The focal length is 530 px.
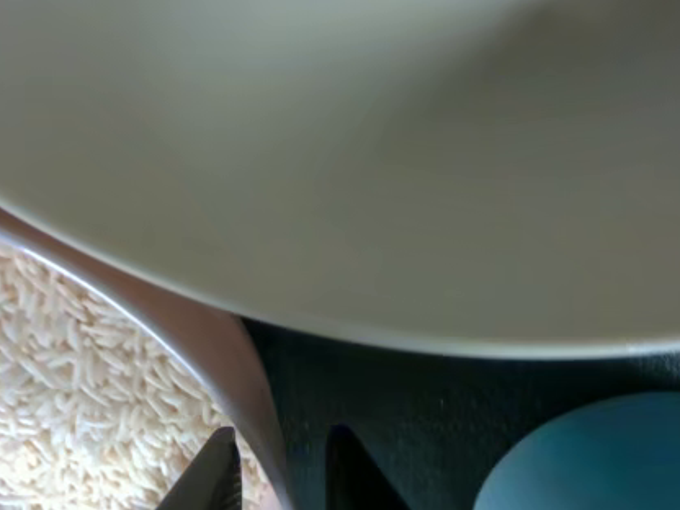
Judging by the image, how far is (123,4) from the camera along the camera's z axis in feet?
0.253

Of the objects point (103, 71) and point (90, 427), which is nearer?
point (103, 71)

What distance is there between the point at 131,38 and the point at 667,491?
117 mm

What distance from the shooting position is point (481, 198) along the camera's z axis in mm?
74

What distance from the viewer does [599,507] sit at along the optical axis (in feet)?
0.332

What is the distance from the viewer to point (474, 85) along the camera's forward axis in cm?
8.9

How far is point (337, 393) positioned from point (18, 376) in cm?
6.6

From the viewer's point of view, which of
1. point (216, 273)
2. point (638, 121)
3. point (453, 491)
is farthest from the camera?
point (453, 491)

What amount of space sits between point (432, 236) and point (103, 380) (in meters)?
0.069

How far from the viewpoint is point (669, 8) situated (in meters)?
0.087

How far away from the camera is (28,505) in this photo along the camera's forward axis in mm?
111

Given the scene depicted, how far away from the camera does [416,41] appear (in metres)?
0.092

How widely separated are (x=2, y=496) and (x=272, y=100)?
0.106 meters

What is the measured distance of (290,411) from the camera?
120mm

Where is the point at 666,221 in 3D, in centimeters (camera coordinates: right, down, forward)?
(3.8, -0.4, 6.6)

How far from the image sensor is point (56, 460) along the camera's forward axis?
10.5cm

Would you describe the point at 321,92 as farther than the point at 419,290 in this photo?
Yes

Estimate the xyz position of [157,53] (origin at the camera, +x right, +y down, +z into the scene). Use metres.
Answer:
(-0.027, -0.030, 0.077)

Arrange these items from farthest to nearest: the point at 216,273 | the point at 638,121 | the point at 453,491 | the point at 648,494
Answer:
1. the point at 453,491
2. the point at 648,494
3. the point at 638,121
4. the point at 216,273

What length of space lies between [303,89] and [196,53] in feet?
0.057

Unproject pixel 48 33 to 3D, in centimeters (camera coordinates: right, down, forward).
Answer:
(-3.9, -3.0, 6.7)

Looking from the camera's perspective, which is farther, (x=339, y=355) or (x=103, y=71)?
(x=339, y=355)

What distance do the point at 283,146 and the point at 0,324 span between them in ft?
0.220
